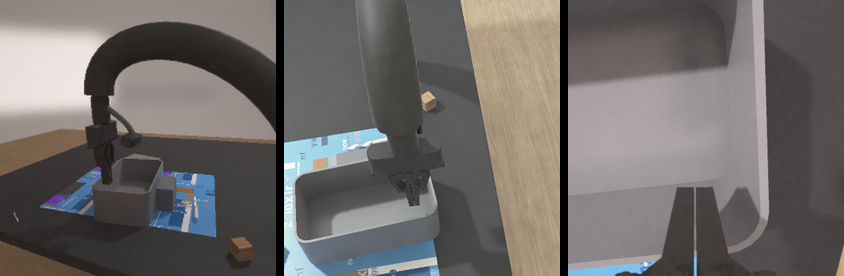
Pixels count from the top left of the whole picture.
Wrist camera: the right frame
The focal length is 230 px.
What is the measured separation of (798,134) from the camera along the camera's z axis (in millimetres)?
211

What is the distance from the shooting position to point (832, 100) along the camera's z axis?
204 millimetres

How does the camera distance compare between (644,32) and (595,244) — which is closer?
(595,244)

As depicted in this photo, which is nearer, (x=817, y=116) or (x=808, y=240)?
(x=817, y=116)

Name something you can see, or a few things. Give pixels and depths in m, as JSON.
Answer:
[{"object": "bin", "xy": [633, 126], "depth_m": 0.197}]

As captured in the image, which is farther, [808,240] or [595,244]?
[808,240]

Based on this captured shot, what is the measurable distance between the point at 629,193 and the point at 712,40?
149 mm

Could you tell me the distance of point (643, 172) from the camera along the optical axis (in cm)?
21.0

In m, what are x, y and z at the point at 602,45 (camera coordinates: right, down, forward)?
(-0.081, -0.073, 0.177)

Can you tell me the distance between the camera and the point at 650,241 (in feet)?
0.472

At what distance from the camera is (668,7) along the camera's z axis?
173 millimetres

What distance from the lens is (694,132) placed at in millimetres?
202

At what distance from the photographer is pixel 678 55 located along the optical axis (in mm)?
183

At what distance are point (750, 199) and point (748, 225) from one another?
1.7cm

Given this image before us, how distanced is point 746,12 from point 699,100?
0.305 feet

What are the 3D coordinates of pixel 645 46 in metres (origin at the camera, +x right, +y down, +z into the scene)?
(-0.047, -0.072, 0.179)

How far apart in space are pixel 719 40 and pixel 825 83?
3.82 inches

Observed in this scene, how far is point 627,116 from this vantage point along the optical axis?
19.4 cm
